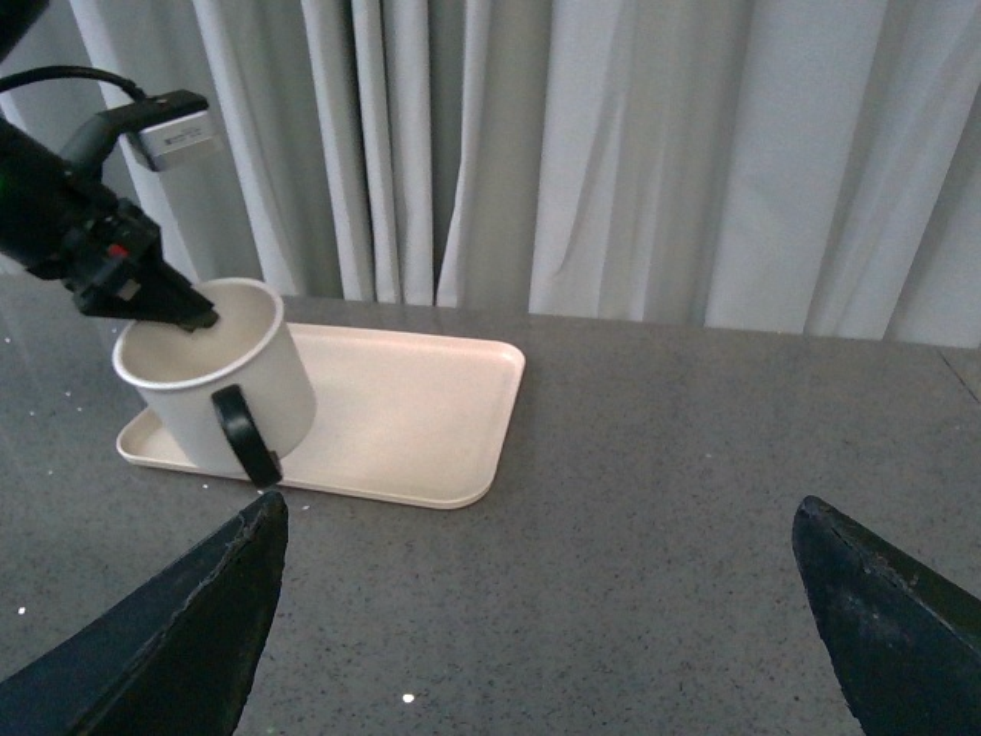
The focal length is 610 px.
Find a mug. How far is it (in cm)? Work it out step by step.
Pixel: (230, 390)
Edge pixels: (171, 430), (288, 331)
Size in pixels = √((288 − 171)² + (430 − 331)²) = 153 px
Real size ≈ 9.8 cm
Depth = focal length × real size / size in pixels = 610 × 9.8 / 153 = 39.1 cm
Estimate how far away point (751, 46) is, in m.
0.509
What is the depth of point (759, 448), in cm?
49.5
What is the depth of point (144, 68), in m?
0.634
